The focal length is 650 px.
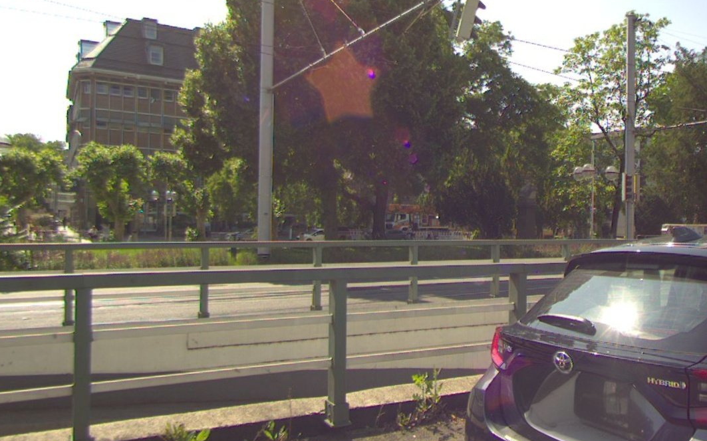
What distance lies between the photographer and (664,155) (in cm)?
3434

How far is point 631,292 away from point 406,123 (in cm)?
2172

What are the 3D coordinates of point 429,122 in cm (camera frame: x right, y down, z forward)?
(287, -350, 2414)

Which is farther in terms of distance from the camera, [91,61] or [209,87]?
[91,61]

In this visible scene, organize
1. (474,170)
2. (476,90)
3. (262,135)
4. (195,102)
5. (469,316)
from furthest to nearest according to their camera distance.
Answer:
(474,170)
(476,90)
(195,102)
(262,135)
(469,316)

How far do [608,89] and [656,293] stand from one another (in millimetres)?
54871

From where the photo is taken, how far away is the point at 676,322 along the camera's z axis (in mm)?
1950

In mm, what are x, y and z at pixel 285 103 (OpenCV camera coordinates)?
(-2407, -4090, 24399)

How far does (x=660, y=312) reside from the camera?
198 centimetres

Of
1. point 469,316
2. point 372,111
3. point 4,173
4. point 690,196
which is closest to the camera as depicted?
point 469,316

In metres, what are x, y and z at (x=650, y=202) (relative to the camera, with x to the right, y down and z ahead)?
(16.33, -0.98, 34.17)

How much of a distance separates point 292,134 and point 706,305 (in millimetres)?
21833

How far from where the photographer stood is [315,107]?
74.6 feet

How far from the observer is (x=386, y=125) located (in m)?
23.7

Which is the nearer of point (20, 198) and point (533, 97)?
point (533, 97)

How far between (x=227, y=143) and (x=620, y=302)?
73.0 feet

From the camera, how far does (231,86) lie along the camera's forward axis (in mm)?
22422

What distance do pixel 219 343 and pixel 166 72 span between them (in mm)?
68041

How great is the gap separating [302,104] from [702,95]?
23378mm

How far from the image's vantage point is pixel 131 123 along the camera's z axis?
70.3 m

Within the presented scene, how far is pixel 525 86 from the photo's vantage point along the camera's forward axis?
39.4 metres

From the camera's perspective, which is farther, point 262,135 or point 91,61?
point 91,61

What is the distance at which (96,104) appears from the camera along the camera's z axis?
68.7 meters
